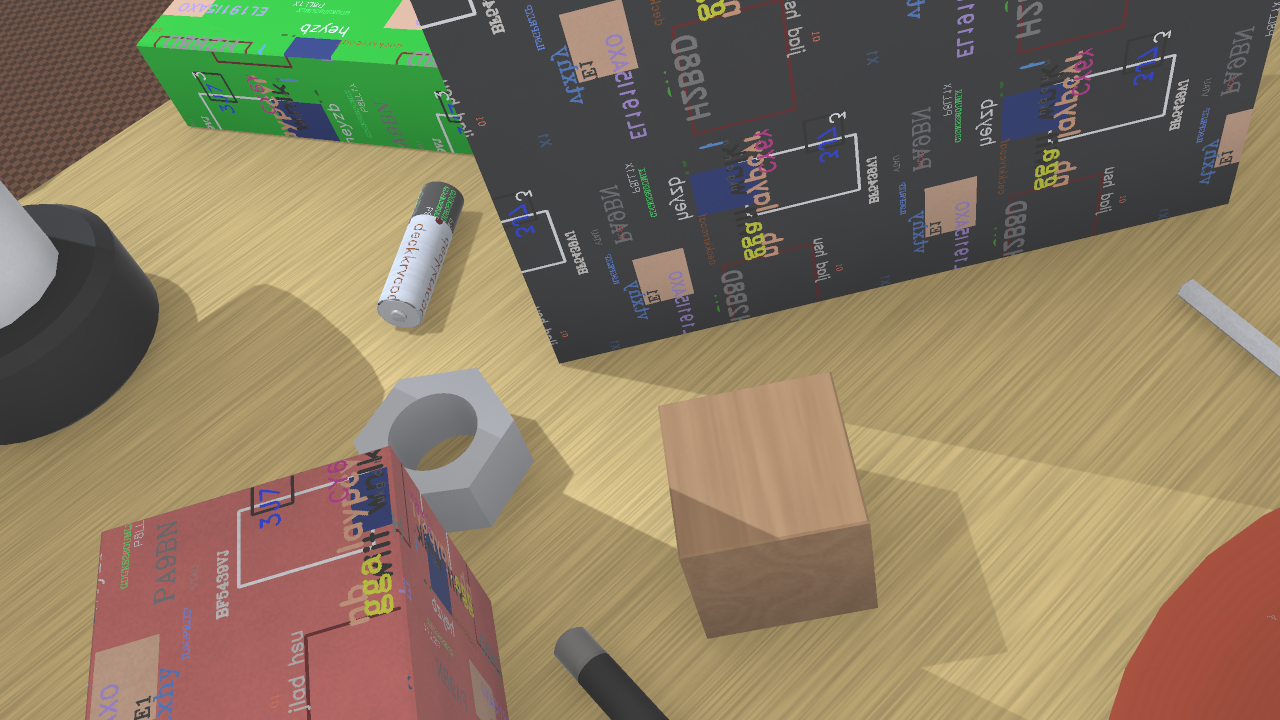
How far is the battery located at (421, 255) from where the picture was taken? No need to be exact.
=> 37 centimetres
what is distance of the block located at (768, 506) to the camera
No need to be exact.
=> 26 centimetres
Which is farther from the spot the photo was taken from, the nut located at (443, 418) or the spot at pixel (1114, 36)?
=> The nut located at (443, 418)
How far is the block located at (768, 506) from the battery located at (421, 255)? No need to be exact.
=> 16 centimetres
